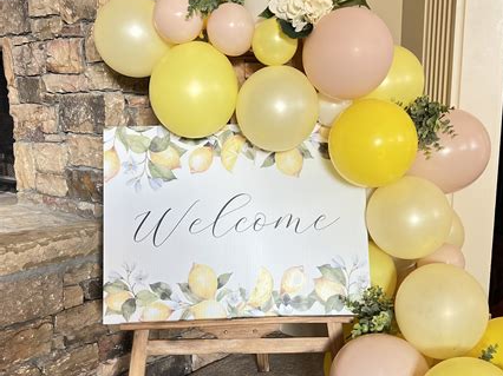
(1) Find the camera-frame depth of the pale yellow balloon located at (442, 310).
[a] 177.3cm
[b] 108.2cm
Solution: a
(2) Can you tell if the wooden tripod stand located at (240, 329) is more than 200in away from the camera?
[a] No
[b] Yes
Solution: a
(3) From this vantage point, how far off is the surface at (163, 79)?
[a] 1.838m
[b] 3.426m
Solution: a
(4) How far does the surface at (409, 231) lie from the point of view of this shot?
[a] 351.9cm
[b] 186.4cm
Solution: b
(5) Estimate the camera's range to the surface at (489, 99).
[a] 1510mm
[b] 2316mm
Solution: b
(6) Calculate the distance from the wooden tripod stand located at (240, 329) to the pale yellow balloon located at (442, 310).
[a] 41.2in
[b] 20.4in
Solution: b
